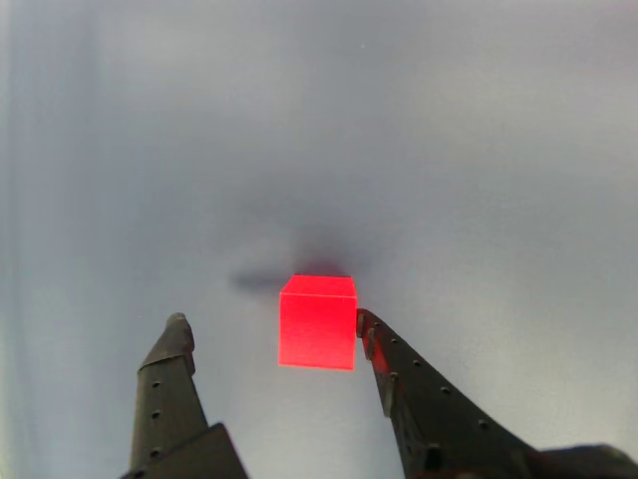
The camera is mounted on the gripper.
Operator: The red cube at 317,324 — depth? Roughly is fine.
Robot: approximately 11 cm
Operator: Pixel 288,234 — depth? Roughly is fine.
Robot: approximately 15 cm
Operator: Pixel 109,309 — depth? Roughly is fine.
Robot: approximately 16 cm
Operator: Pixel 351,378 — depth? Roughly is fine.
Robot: approximately 16 cm
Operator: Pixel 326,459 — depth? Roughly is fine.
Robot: approximately 16 cm
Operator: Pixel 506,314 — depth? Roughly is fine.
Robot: approximately 15 cm
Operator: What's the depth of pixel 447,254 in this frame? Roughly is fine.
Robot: approximately 15 cm
